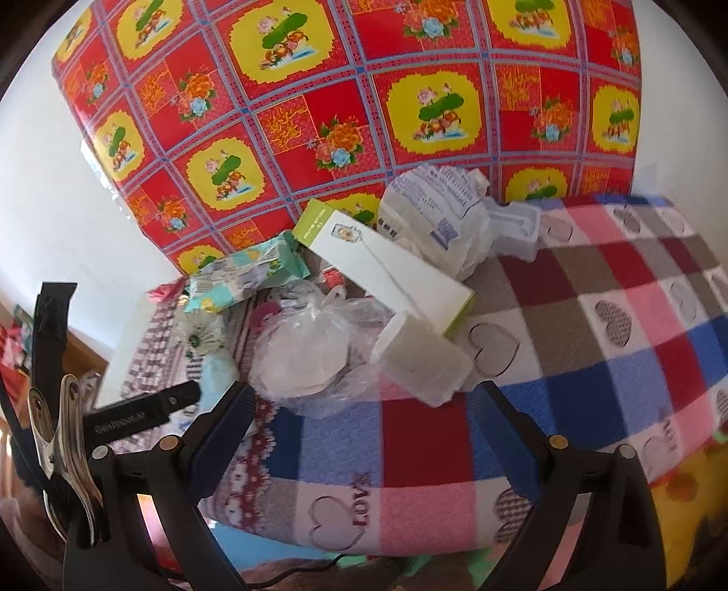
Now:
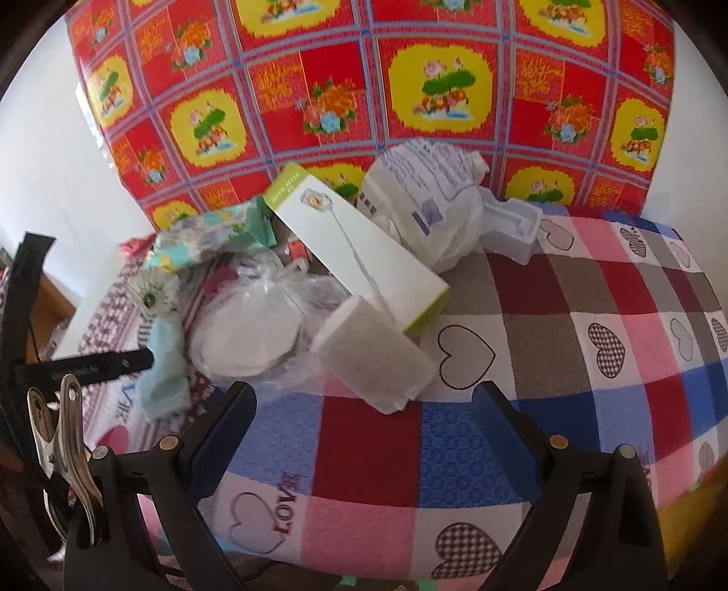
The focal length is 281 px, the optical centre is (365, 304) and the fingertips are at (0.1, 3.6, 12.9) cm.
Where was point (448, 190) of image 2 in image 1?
[459, 209]
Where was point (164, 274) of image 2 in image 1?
[207, 315]
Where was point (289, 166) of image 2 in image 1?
[312, 203]
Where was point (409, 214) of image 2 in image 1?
[427, 233]
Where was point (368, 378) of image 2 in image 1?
[420, 379]
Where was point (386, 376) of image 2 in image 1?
[435, 374]
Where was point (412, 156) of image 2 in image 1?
[421, 181]
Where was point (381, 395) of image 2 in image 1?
[432, 391]
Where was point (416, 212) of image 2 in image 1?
[433, 232]
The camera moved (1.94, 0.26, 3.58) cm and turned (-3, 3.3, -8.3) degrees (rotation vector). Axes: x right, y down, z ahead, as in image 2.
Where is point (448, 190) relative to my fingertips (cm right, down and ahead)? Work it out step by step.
In image 1: (459, 209)
Lens distortion: too large to triangulate
Depth ≈ 20.4 cm
Right of the camera ≈ 6.7 cm
Down from the camera ≈ -9.2 cm
From the fingertips = (right, down, depth) - fingertips = (6.7, -9.2, 20.4) - (0.1, 3.6, 12.9) = (6.6, -12.8, 7.5) cm
Would closing now pinch that exact spot? no
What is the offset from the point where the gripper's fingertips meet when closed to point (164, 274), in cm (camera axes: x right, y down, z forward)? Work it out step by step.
In image 1: (207, 315)
Lens distortion: too large to triangulate
Depth ≈ 25.5 cm
Right of the camera ≈ -22.6 cm
Down from the camera ≈ -3.4 cm
From the fingertips = (right, down, depth) - fingertips = (-22.6, -3.4, 25.5) - (0.1, 3.6, 12.9) = (-22.7, -7.0, 12.6) cm
Would closing now pinch that exact spot? no
